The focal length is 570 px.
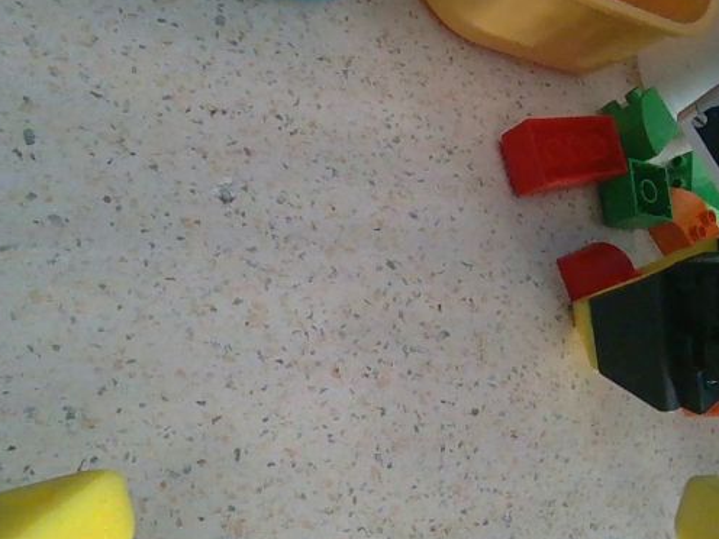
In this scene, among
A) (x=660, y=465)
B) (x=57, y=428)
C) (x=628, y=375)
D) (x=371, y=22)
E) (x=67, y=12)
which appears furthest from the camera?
(x=660, y=465)

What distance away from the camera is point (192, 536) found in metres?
0.183

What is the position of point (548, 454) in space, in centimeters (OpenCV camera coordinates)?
(8.9, 8.7, 25.5)

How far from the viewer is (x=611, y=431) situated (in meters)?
0.277

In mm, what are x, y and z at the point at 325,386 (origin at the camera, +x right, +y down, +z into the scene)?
(-13, 45, 215)

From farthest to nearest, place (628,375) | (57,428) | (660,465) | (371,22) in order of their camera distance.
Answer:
1. (660,465)
2. (371,22)
3. (628,375)
4. (57,428)

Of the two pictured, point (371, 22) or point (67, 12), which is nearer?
point (67, 12)

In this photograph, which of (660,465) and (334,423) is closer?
(334,423)

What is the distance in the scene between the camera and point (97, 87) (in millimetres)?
202

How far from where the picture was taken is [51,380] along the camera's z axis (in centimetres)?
17.7

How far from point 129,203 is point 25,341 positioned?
0.180ft

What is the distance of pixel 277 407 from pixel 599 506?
0.559ft

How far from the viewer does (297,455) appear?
20.4cm

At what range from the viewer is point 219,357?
0.656ft

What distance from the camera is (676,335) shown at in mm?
215

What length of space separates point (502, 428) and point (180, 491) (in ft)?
0.451

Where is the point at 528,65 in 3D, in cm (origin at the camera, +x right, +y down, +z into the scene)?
(9.2, -11.0, 30.5)

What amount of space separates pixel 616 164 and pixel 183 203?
0.213 metres

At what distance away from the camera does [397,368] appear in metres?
0.230

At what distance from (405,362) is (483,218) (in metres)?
0.083

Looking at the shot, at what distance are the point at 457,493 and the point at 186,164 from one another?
168 mm

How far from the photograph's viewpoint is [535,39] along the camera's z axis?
0.884 ft

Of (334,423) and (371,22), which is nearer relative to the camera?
(334,423)
